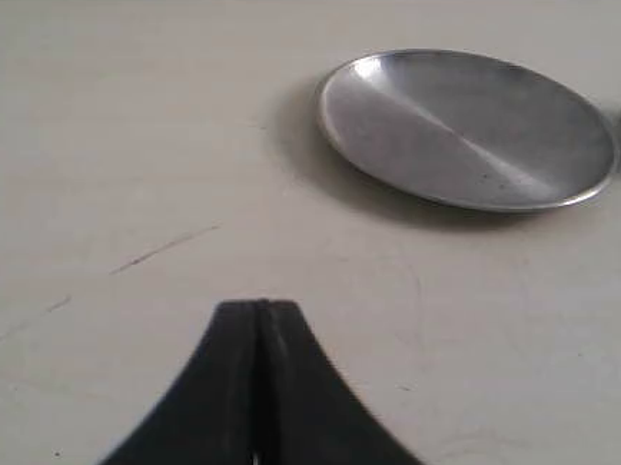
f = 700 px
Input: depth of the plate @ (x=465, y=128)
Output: 50.0 cm
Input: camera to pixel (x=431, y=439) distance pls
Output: 30.9 cm
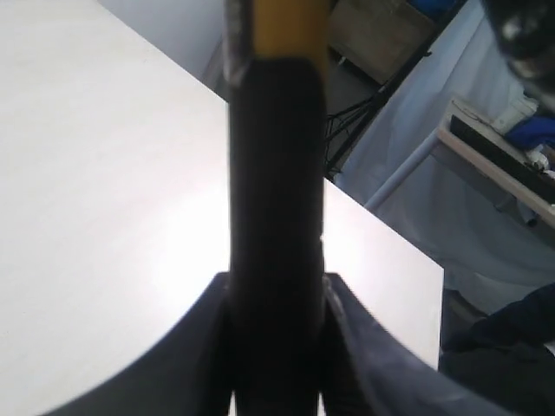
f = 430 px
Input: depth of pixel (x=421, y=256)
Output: 63.1 cm
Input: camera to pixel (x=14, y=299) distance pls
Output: 29.6 cm
